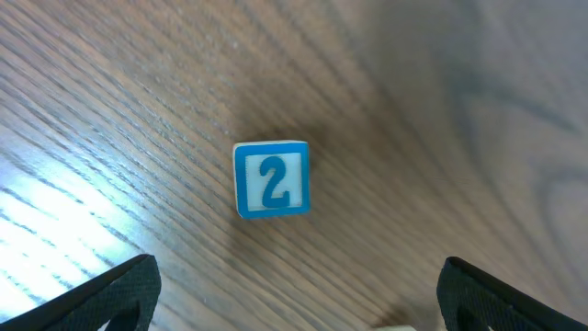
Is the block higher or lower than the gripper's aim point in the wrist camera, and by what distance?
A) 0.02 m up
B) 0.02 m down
A
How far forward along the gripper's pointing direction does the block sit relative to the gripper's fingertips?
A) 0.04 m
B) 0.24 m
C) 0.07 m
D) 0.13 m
A
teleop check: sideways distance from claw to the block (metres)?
0.01 m to the left
